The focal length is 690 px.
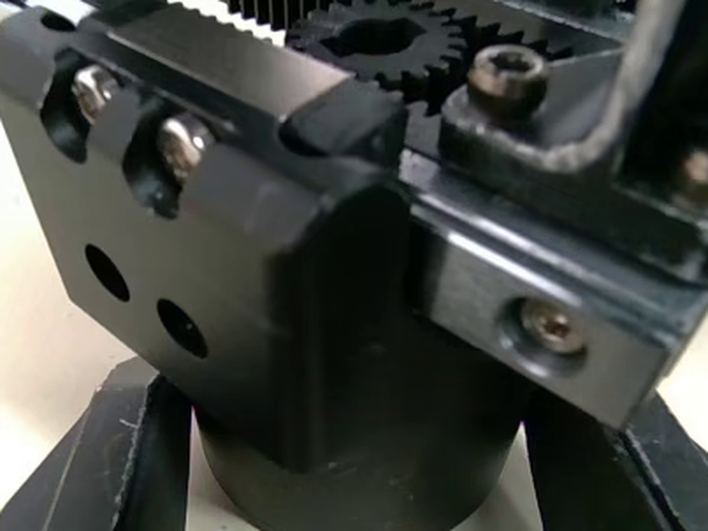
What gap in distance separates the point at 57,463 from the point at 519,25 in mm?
59

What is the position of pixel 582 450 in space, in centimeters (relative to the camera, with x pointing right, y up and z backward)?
(2.4, -1.9, -7.3)

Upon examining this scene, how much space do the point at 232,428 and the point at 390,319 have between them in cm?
1.8

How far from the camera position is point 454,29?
0.065 meters

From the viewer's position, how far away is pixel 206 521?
0.301 ft

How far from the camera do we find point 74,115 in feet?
0.191

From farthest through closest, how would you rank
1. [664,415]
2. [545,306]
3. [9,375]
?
1. [9,375]
2. [664,415]
3. [545,306]

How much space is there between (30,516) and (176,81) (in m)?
0.040

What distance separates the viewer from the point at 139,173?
0.054m

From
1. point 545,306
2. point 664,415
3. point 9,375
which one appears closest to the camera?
point 545,306

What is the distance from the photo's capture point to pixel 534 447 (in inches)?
3.23

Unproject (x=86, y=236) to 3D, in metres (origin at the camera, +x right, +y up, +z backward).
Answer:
(-0.024, 0.003, -0.060)

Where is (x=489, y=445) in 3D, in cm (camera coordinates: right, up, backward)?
(1.5, -2.0, -7.7)

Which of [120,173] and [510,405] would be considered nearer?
[120,173]

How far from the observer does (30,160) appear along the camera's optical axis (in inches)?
2.48

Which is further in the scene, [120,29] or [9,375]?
[9,375]

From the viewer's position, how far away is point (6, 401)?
0.338 feet

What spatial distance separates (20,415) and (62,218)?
54 mm

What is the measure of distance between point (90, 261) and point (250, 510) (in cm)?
3.8

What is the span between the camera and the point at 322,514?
7.5 cm

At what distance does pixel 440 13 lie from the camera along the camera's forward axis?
2.63 inches

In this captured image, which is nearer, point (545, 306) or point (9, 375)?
point (545, 306)
